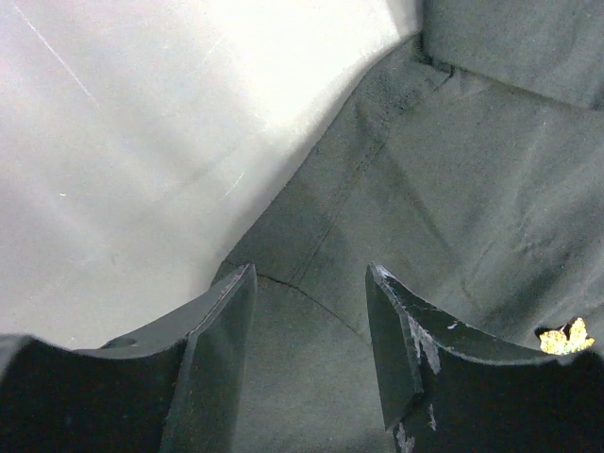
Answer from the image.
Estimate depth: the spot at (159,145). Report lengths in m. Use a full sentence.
Measured from the camera, the spot at (159,145) is 0.147 m away.
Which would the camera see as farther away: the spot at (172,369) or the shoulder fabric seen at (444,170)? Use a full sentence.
From the camera's viewpoint, the farther of the spot at (172,369) and the shoulder fabric seen at (444,170) is the shoulder fabric seen at (444,170).
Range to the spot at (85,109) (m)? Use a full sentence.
In this image, the depth of the spot at (85,109) is roughly 0.139 m.
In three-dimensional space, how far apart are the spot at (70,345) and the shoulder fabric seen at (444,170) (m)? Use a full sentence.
The shoulder fabric seen at (444,170) lies at a distance from the spot at (70,345) of about 0.184 m.
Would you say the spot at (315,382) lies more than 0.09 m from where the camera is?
yes
